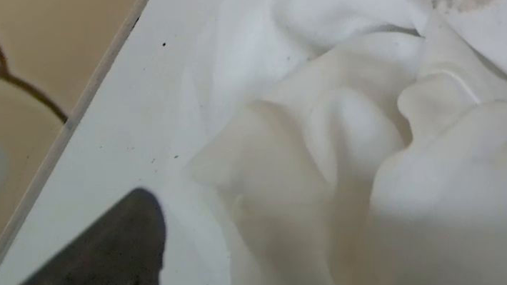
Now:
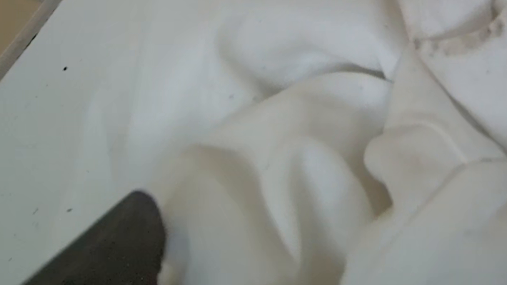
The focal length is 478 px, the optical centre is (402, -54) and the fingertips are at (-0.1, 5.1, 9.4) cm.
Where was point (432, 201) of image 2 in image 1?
[444, 135]
